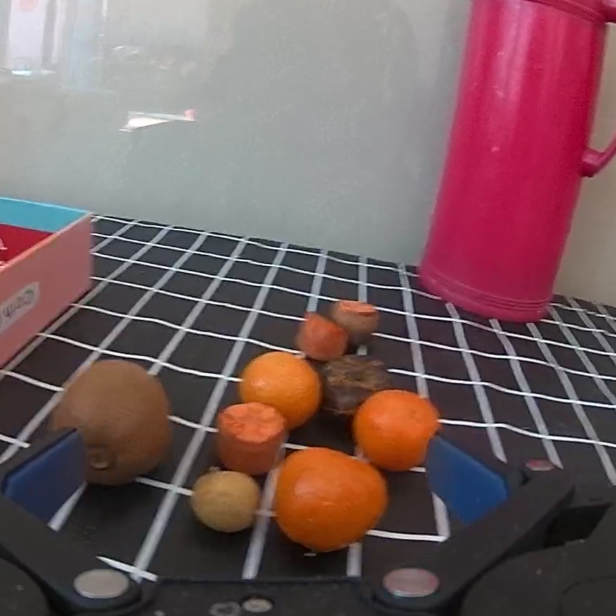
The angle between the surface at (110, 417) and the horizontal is 28 degrees.
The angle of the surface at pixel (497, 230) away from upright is 5 degrees.
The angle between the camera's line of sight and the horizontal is 25 degrees.
